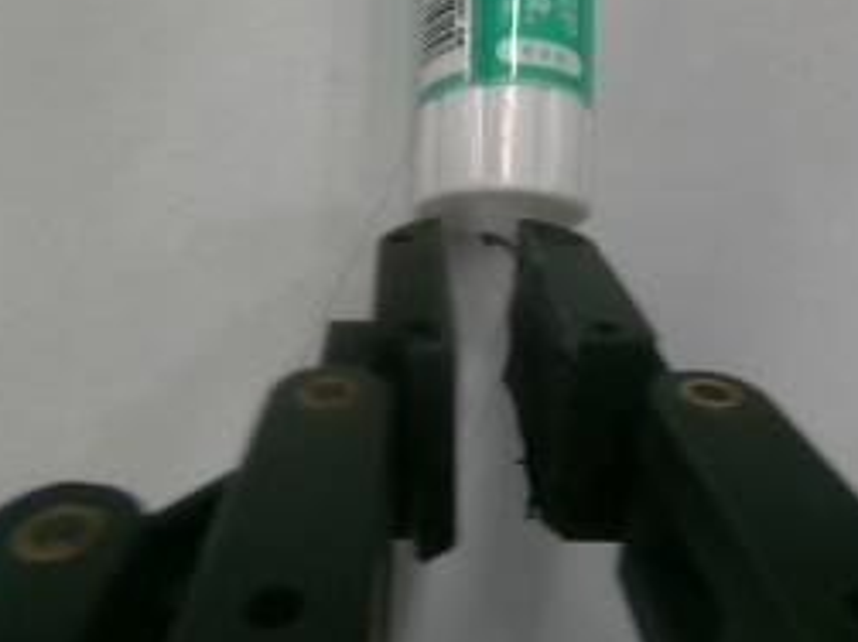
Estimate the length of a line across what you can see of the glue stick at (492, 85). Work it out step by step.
True span ≈ 2.2 cm
Endpoints: (422, 85), (589, 85)
Span in the image = 589 − 422 = 167 px
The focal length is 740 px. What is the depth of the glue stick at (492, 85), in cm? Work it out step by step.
Distance = focal length × true span / span in the image = 740 × 2.2 / 167 = 9.7 cm
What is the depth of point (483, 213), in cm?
10.0
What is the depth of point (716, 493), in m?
0.063
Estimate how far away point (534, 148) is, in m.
0.094
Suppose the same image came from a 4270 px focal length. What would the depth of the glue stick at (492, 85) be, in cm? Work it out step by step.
Distance = focal length × true span / span in the image = 4270 × 2.2 / 167 = 56.3 cm
